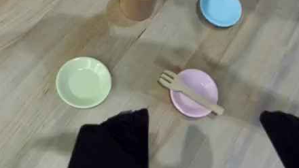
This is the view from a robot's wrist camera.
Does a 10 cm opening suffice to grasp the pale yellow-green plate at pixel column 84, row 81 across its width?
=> Yes
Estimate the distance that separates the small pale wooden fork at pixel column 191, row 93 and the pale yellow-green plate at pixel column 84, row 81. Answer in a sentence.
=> The real-world distance between the small pale wooden fork at pixel column 191, row 93 and the pale yellow-green plate at pixel column 84, row 81 is approximately 16.4 cm.
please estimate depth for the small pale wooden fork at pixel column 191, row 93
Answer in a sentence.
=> Relative to the camera, the small pale wooden fork at pixel column 191, row 93 sits at a depth of 38.5 cm.
